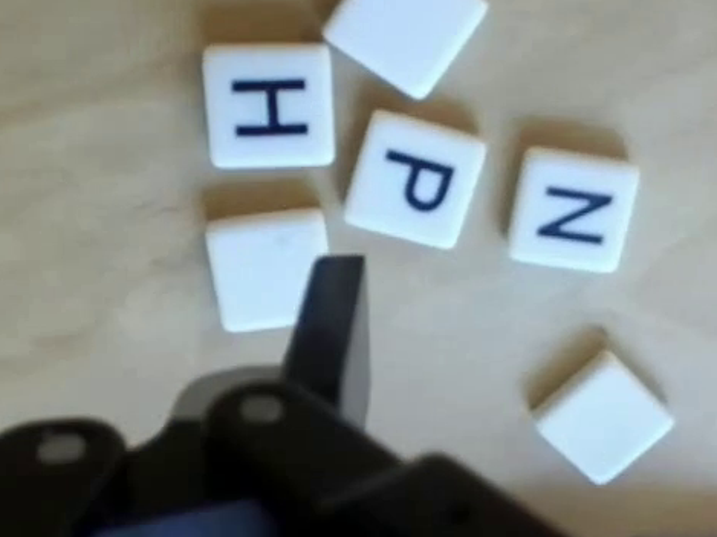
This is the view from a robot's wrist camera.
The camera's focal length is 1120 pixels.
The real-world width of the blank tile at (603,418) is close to 0.7 in.
